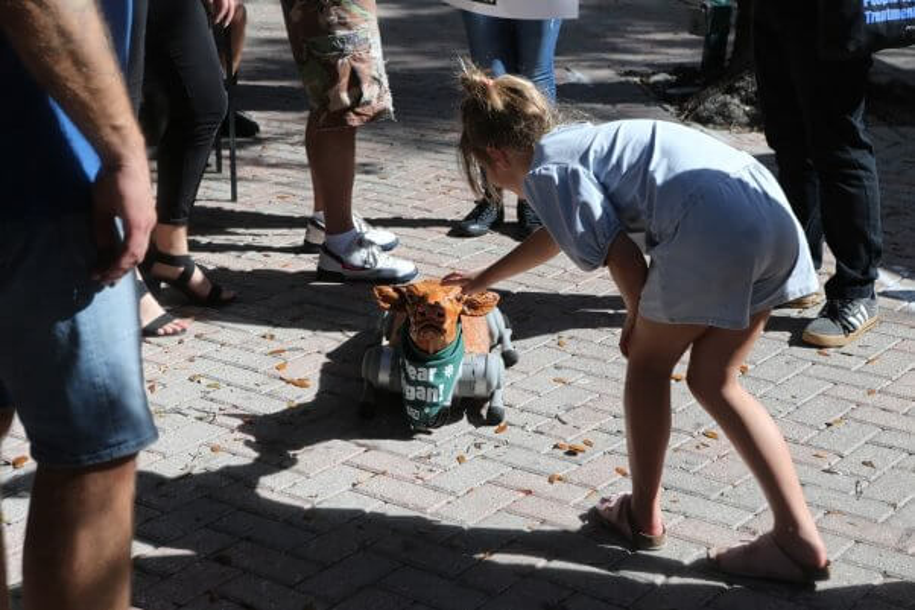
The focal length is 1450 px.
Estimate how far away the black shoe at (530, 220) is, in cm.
668.4
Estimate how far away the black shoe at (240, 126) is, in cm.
840.6
